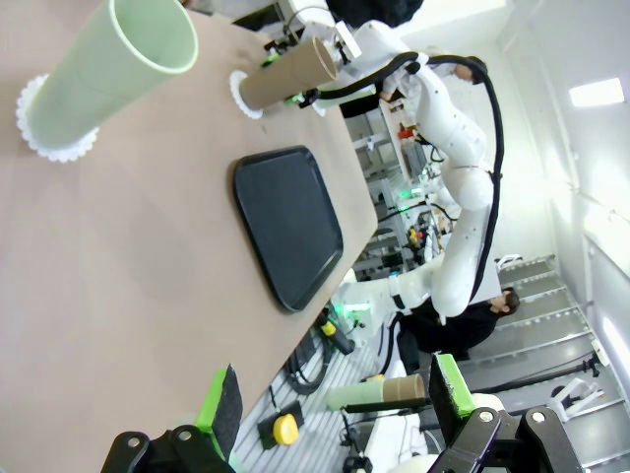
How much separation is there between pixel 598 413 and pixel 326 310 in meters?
2.86

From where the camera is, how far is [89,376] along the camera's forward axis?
0.25 meters

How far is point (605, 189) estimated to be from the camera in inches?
100.85

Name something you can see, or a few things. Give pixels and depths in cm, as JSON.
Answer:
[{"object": "brown cup", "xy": [286, 74], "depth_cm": 54.5}]

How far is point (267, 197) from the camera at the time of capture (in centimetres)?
59.4

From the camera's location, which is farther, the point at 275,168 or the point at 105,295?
the point at 275,168

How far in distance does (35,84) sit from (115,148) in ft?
0.39

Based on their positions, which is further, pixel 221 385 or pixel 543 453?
pixel 221 385

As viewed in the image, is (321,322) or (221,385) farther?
(321,322)

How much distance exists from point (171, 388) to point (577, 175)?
165.28 inches

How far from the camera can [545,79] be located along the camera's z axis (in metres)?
3.15

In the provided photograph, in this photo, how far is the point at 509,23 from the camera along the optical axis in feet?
11.12

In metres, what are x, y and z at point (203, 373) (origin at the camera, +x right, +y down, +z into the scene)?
(-0.127, 0.150, 0.376)

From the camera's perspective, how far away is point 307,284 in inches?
25.57

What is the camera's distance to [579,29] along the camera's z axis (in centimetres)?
208.4

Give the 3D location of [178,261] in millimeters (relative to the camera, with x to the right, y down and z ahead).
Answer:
(-155, 22, 389)

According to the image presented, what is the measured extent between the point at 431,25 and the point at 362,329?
3784mm

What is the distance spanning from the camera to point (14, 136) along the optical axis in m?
0.23
